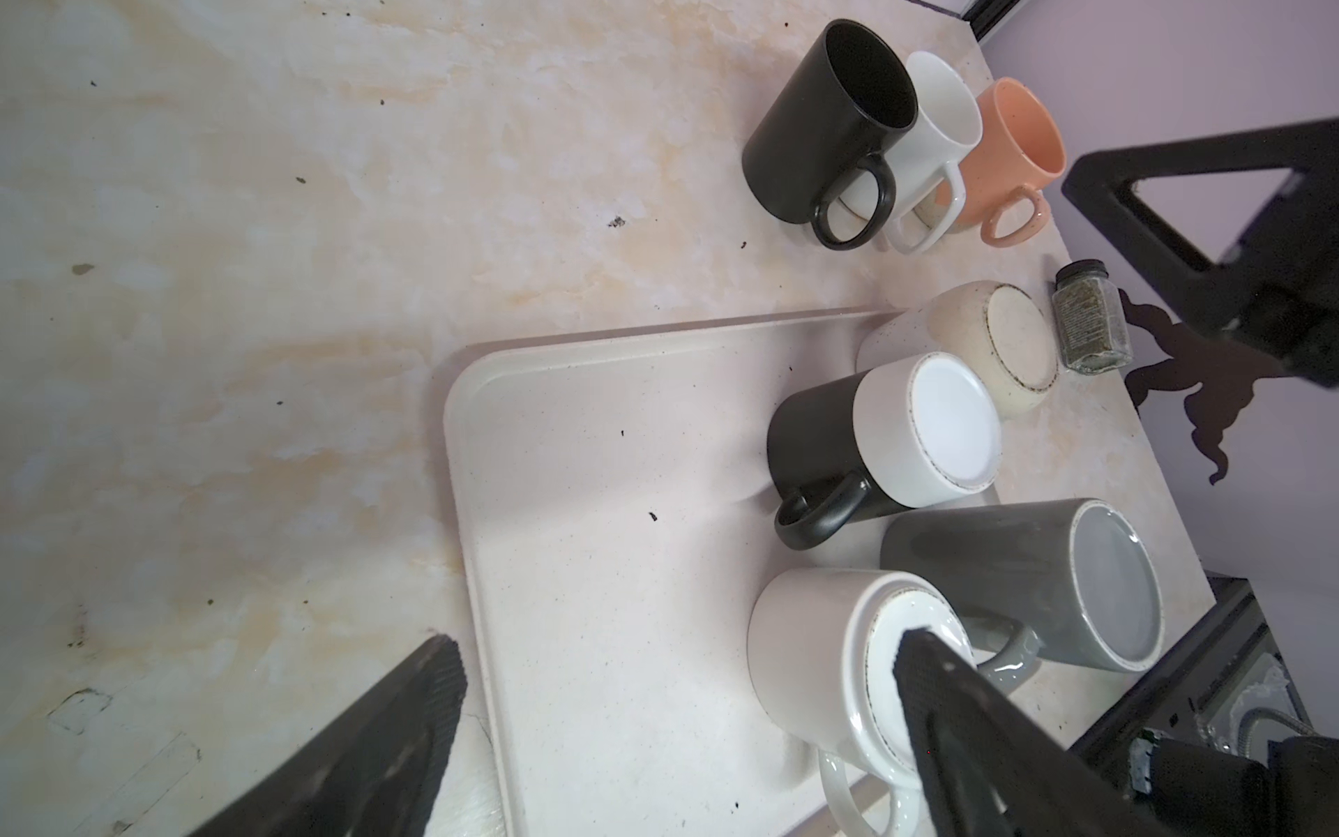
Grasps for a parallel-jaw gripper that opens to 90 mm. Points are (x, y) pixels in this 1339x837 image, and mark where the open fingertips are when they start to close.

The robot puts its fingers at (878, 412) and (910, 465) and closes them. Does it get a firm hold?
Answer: No

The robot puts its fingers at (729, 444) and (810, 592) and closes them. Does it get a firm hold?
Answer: No

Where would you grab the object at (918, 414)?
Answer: [[854, 366], [936, 513]]

